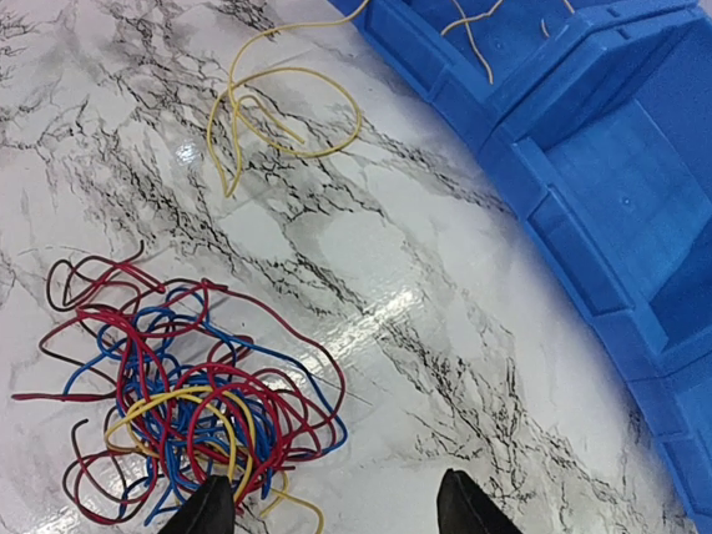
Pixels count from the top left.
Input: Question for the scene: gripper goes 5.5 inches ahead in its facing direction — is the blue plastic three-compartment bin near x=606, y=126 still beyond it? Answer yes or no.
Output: Yes
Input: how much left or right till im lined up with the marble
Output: Right 1.0 inches
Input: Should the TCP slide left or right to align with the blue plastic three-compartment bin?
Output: Right
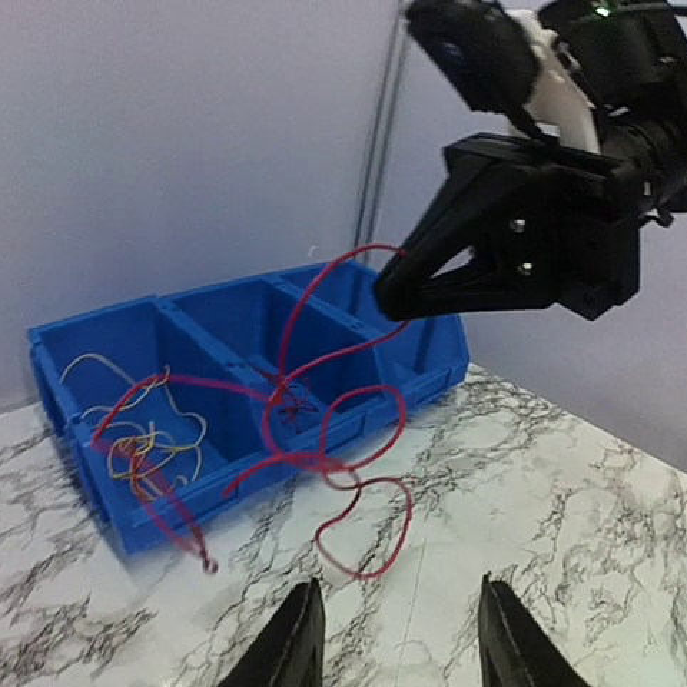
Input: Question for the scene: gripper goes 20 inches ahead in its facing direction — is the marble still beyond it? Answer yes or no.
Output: No
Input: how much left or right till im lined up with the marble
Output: Right 8.6 inches
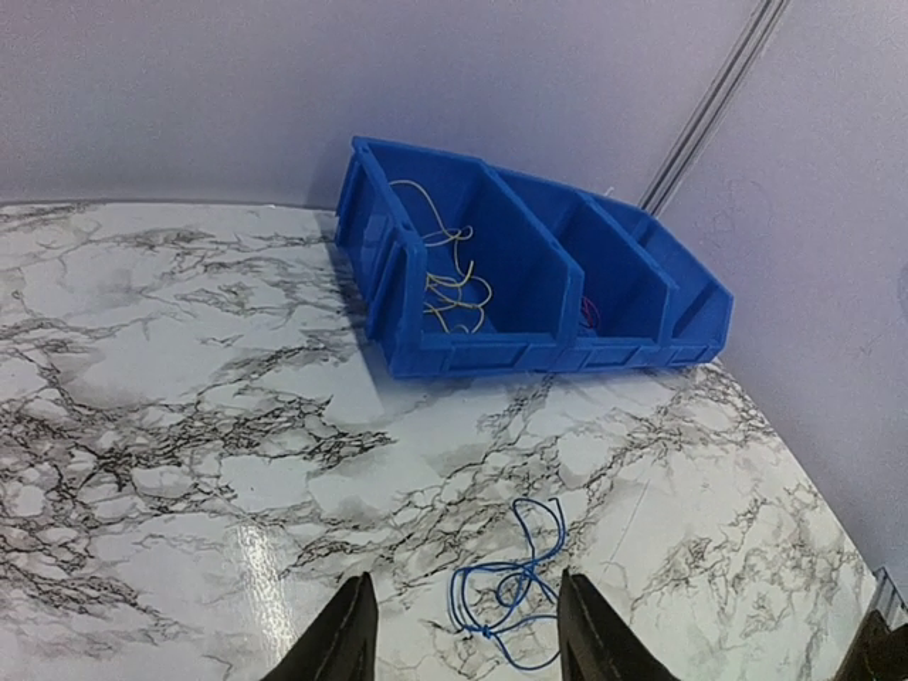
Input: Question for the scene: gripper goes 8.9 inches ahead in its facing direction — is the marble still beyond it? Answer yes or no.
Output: No
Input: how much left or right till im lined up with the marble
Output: Left 6.3 inches
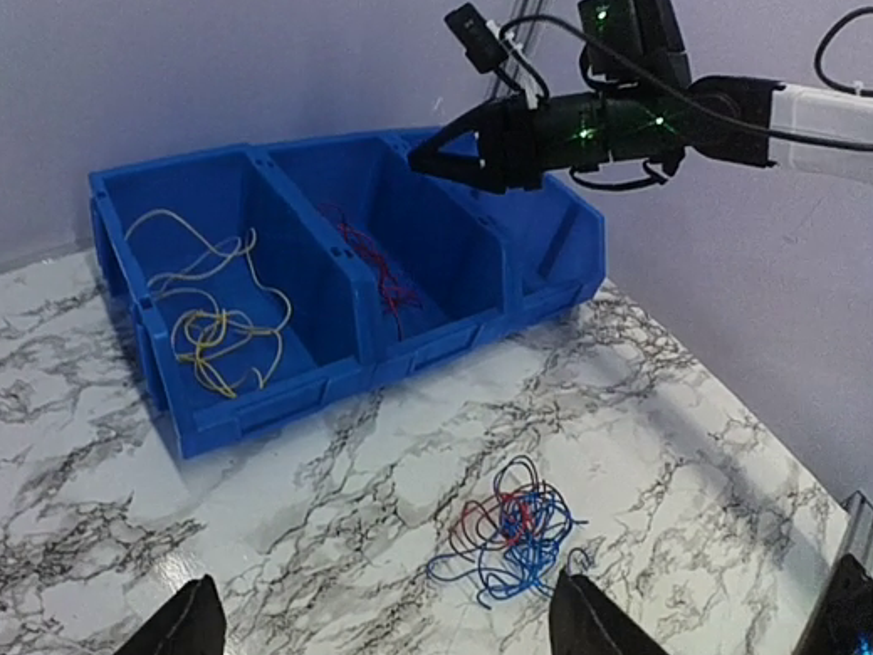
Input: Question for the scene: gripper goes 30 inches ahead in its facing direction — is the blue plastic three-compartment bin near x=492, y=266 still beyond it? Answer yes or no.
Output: No
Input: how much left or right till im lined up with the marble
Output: Left 10.0 inches
